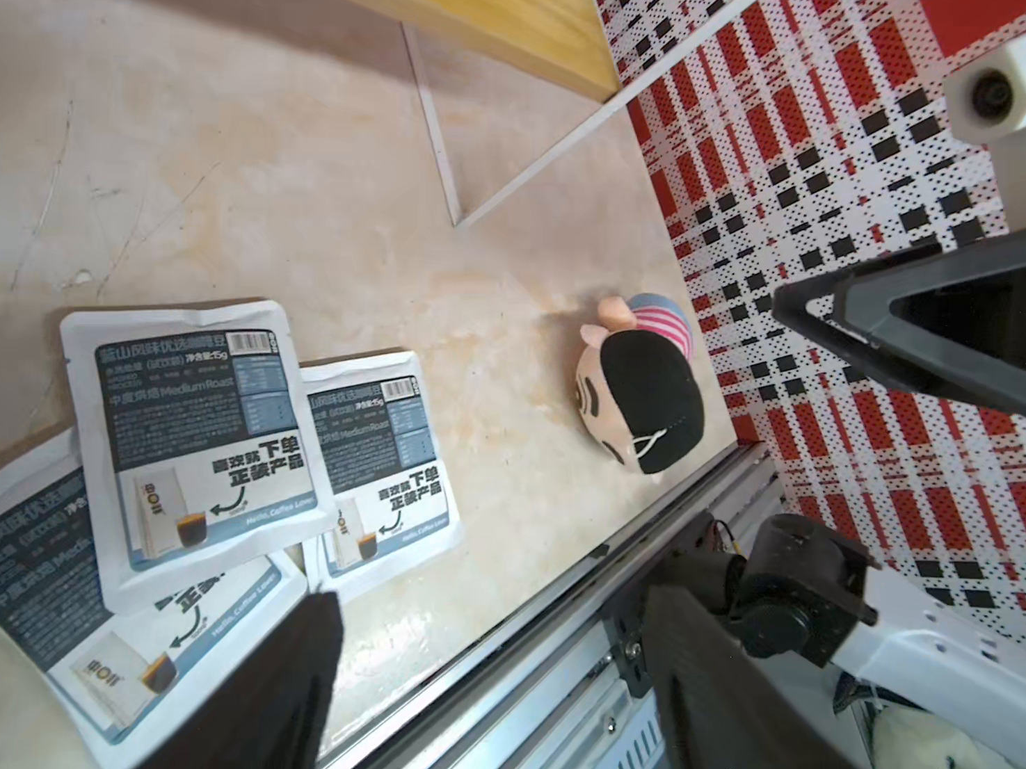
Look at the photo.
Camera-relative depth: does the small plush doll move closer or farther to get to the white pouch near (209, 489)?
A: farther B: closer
B: closer
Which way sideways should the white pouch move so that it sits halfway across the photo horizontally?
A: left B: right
B: right
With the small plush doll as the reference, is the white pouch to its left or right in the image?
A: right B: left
B: left
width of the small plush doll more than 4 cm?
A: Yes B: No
A: Yes
